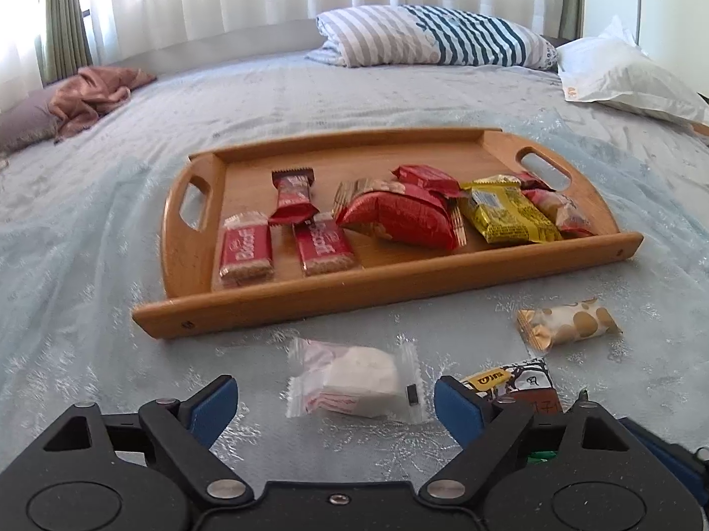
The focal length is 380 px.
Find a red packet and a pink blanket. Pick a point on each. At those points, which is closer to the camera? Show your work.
Red packet: at (325, 250), depth ~ 24.4 cm
Pink blanket: at (88, 102), depth ~ 77.4 cm
Compare the depths: 24.4 < 77.4
Answer: red packet
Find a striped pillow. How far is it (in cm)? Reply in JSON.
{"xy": [364, 36], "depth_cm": 94.0}
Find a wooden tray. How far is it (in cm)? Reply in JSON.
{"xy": [233, 178], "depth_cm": 35.4}
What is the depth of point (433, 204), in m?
0.241
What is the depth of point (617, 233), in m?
0.237
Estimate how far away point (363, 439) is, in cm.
15.9
